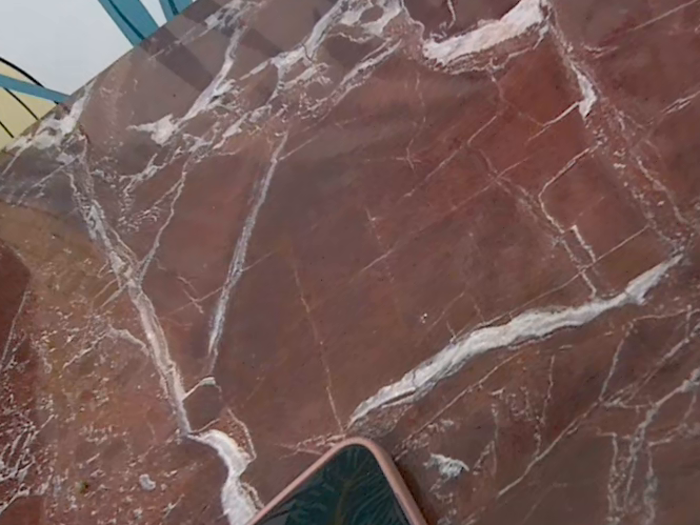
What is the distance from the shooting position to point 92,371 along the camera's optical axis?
1.178ft

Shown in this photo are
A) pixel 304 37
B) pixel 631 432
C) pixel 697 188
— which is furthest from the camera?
pixel 304 37

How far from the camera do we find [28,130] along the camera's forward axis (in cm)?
51.4

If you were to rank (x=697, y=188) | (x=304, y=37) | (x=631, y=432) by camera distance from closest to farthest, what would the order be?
1. (x=631, y=432)
2. (x=697, y=188)
3. (x=304, y=37)

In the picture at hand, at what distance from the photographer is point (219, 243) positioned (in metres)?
0.357

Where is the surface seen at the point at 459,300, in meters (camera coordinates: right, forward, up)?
(0.043, 0.266, -0.013)

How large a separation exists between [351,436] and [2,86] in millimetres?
382

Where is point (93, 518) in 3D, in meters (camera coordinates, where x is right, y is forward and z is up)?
(-0.102, 0.313, -0.099)

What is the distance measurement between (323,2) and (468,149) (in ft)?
0.523

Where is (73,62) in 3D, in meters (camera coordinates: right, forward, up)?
(-0.179, 0.524, 0.125)

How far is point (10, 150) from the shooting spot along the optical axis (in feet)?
1.688

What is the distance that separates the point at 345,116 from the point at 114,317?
0.145 m

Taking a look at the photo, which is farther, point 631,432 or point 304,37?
point 304,37

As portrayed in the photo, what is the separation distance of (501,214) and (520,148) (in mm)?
30

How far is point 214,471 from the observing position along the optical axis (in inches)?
11.42

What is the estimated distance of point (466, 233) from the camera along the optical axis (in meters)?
0.280

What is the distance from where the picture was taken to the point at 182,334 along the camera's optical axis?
1.113 feet

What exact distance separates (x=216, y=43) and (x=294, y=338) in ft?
0.717

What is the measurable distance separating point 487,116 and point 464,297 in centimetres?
8.3

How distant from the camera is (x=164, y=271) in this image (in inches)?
14.49

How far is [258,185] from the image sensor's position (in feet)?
1.190
